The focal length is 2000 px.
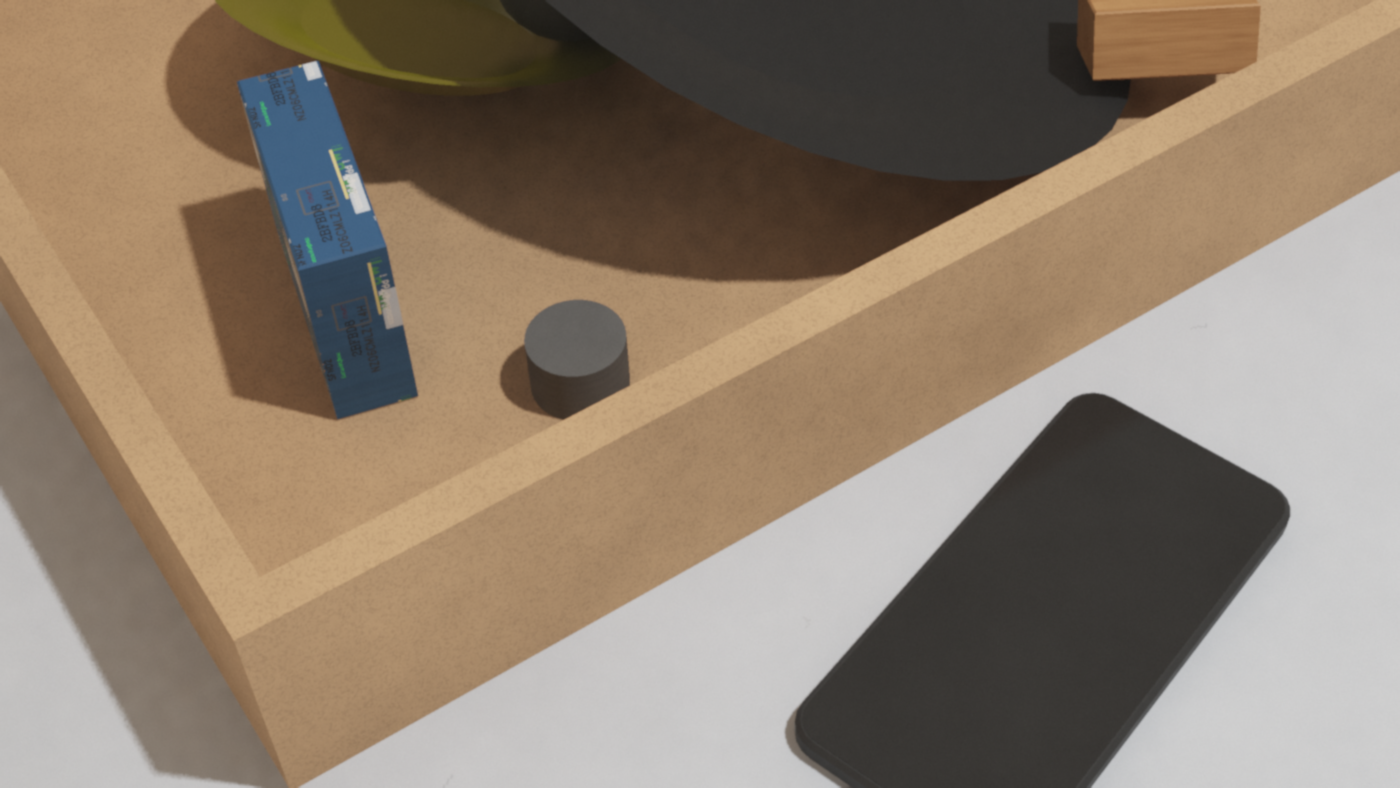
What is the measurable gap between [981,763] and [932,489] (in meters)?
0.097

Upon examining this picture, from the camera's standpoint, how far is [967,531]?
0.578 m

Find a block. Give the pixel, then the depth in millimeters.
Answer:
[1167, 37], 666 millimeters

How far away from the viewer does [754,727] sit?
548 millimetres

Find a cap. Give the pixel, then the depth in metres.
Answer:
(576,356), 0.603 metres

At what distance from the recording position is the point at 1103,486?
0.587m

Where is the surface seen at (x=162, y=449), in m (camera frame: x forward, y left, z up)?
(0.520, 0.140, -0.014)

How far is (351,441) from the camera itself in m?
0.612

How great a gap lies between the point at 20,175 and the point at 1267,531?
430 millimetres

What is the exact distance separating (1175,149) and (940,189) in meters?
0.108

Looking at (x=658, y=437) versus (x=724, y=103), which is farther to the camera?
(x=724, y=103)

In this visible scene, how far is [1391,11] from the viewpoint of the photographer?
0.617 meters

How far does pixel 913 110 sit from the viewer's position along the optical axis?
0.652 meters

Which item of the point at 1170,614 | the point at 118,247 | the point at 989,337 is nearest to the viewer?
the point at 1170,614

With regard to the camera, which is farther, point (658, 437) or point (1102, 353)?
point (1102, 353)

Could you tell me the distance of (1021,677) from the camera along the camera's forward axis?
54.6cm

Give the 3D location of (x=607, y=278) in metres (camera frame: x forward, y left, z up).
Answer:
(0.652, 0.030, 0.038)

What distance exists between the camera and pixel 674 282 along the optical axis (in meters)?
0.651

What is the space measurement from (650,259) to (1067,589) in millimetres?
182
